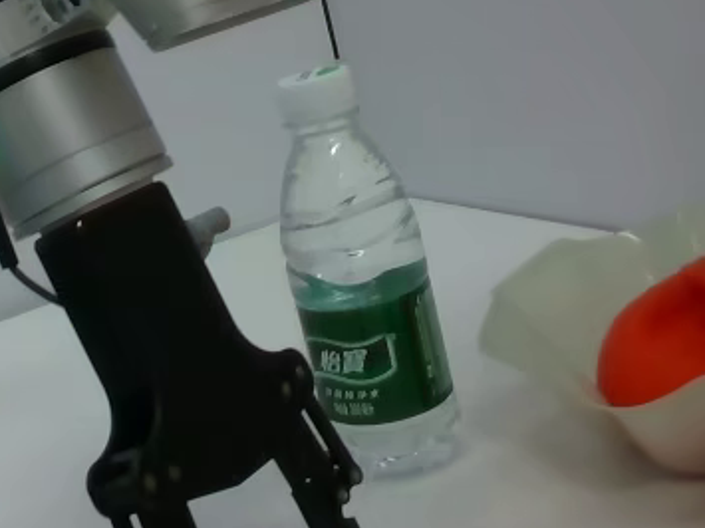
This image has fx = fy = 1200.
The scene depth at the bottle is 50.1 centimetres.
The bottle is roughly 5.8 centimetres across.
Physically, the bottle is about 18.0 centimetres in length.
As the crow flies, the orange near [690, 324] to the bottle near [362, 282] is 12.6 centimetres.
